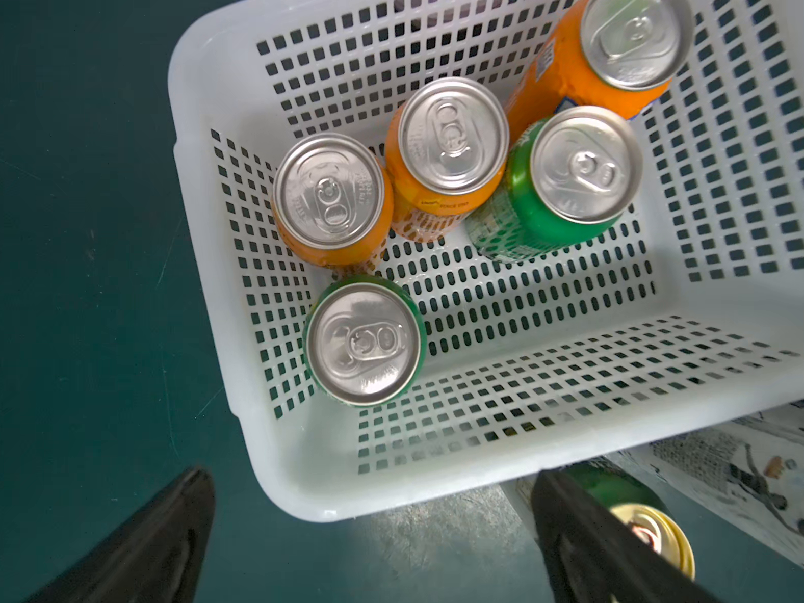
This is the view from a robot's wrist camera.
**Is the dark green-and-white can at pixel column 363, row 328 at a distance of less than 13 cm from the tips of the gripper fingers? Return a boolean.**
true

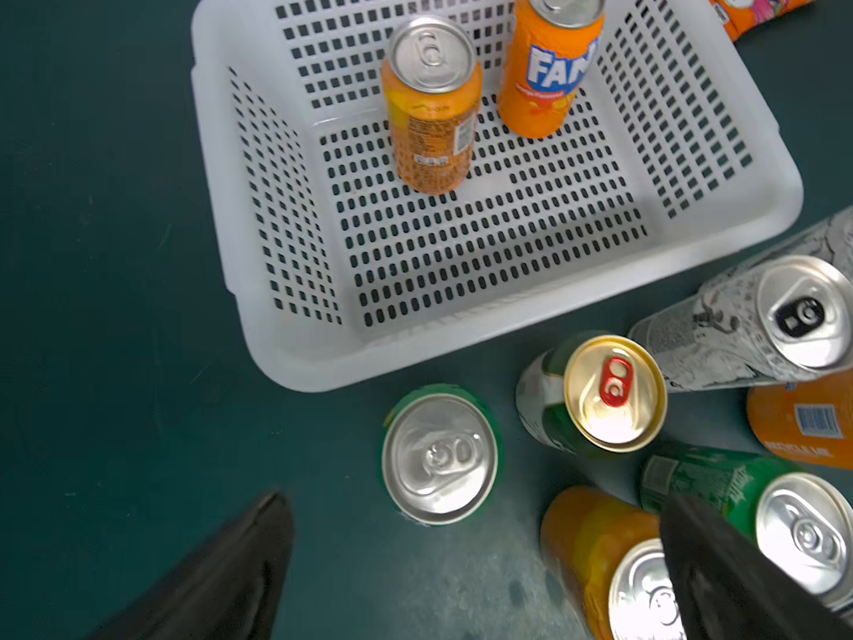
**Is the grapefruit can at pixel column 430, row 67 at a distance of less than 40 cm from the tips of the gripper fingers? Return a boolean.**
true

